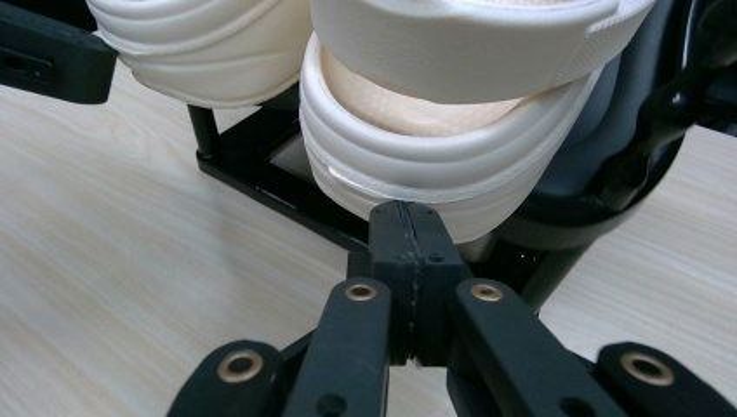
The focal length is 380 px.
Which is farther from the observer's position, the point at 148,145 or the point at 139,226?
the point at 148,145

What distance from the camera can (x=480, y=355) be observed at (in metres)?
0.06

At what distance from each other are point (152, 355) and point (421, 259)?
18.6 cm

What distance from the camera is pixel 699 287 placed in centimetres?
25.9

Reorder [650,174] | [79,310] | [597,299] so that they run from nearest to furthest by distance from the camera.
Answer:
[650,174]
[79,310]
[597,299]

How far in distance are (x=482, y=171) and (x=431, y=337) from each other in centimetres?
4.3

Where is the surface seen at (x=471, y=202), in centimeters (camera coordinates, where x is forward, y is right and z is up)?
(10.7, 3.0, 0.2)

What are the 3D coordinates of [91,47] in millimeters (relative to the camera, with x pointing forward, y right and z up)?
(137, -101, 58)

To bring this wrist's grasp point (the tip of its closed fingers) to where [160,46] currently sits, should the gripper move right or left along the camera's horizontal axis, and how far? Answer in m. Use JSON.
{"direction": "left", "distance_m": 0.085}

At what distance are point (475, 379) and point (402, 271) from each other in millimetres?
24

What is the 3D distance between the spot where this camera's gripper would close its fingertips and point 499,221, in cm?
5.1

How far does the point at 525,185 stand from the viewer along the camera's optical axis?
118 millimetres

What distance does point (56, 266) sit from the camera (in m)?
0.23

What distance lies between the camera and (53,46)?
0.13 m

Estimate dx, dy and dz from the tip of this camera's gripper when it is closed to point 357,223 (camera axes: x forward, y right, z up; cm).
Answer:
(14.6, -1.6, -0.4)

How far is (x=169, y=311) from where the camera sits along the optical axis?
8.52 inches

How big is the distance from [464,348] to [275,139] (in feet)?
0.91

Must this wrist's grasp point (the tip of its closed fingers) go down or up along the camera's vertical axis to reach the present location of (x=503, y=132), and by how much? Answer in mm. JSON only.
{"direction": "up", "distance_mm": 25}

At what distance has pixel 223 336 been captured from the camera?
0.21 m

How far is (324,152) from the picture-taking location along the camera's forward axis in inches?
4.57

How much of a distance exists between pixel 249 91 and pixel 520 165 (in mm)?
114

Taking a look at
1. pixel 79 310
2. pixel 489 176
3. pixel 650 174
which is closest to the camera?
pixel 489 176

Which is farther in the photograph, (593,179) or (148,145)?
(148,145)

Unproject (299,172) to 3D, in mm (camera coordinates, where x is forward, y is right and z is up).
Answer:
(305, -55, 28)

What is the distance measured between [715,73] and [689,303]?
207 millimetres

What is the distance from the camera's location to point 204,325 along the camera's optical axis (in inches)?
8.37
